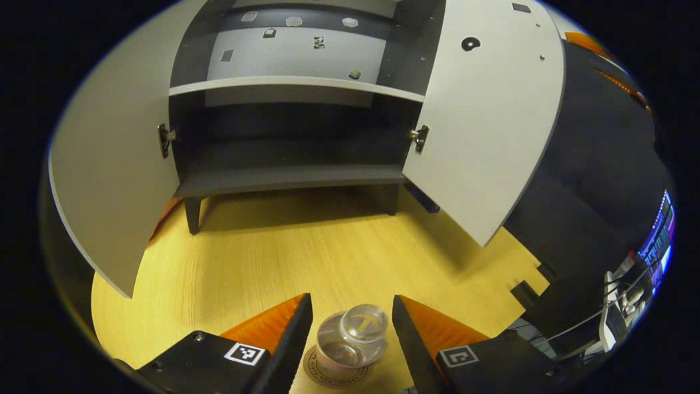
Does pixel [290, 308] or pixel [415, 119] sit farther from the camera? pixel [415, 119]
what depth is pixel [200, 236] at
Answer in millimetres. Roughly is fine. 343
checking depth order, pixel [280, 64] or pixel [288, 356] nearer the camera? pixel [288, 356]
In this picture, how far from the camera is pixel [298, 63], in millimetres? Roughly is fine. 457
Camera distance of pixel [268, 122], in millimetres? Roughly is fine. 514
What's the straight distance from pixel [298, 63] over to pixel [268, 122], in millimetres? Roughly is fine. 206
